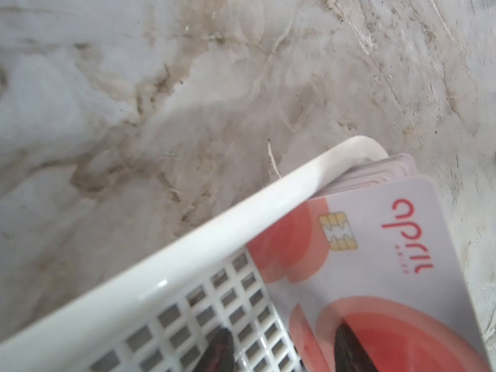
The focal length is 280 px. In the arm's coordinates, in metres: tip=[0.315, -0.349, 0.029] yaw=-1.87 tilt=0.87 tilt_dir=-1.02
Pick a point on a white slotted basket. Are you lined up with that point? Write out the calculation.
White slotted basket: pixel (102, 361)
Where the gripper would land if lowered straight down: (258, 336)
Offset right in the image ≈ -0.050 m
Offset up in the image ≈ 0.005 m, after correcting for the viewing angle (in raw pixels, the point is below the landing spot)
Image right, in the arm's axes = (cos(yaw), sin(yaw)) = (cos(-1.87), sin(-1.87)) = (-0.295, -0.956)
Image up, in the arm's axes = (-sin(yaw), cos(yaw)) = (0.956, -0.295)
Move = offset right * image right + offset up * image up = -0.050 * (-0.295, -0.956) + 0.005 * (0.956, -0.295) = (0.020, 0.046) m
Target = tip + move = (0.315, -0.349) + (0.020, 0.046) = (0.335, -0.303) m
Length of the move = sqrt(0.020^2 + 0.046^2) = 0.050 m
Lined up (within 0.02 m)? 0.050 >= 0.02, so no
